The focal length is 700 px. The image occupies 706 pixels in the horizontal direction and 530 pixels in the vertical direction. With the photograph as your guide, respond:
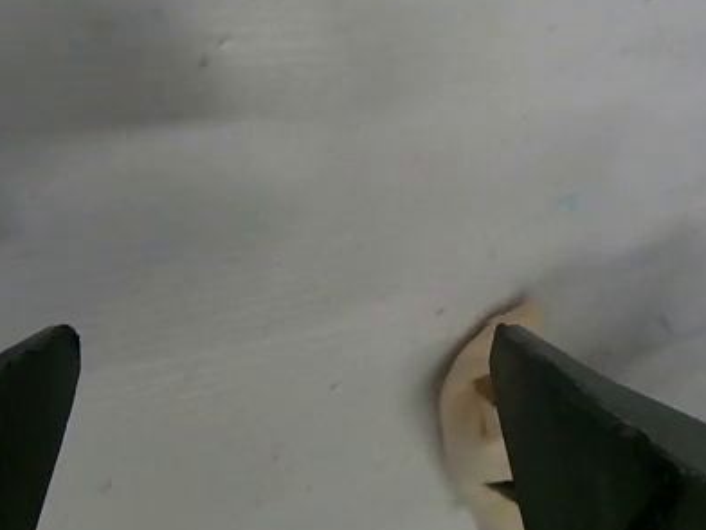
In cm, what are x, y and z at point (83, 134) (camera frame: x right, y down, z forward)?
(-6.4, -3.1, 16.2)

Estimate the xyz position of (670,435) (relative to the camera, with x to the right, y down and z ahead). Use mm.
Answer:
(40, 21, 91)

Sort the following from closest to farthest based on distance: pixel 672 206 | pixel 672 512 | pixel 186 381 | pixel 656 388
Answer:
pixel 672 512 < pixel 186 381 < pixel 672 206 < pixel 656 388

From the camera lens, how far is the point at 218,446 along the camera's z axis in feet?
0.82

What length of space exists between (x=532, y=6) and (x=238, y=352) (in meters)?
0.14

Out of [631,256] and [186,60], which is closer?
[186,60]

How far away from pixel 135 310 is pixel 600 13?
176 millimetres

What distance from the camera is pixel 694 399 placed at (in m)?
0.48

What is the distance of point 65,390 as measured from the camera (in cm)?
14.0

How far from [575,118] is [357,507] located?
19.3cm

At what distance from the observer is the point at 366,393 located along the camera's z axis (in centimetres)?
27.8

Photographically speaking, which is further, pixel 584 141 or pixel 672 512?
pixel 584 141

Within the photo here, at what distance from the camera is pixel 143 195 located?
17.9cm

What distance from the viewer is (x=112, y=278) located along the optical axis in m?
0.19

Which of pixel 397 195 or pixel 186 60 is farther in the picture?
pixel 397 195

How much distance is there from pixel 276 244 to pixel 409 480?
169mm

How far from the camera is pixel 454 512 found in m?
0.38

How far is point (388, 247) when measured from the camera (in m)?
0.24

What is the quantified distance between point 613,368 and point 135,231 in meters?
0.29

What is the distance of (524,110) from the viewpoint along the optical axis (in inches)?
9.35

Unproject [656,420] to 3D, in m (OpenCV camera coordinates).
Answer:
(0.040, 0.021, 0.096)

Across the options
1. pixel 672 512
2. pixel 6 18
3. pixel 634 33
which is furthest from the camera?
pixel 634 33

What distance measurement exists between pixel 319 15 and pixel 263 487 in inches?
7.18
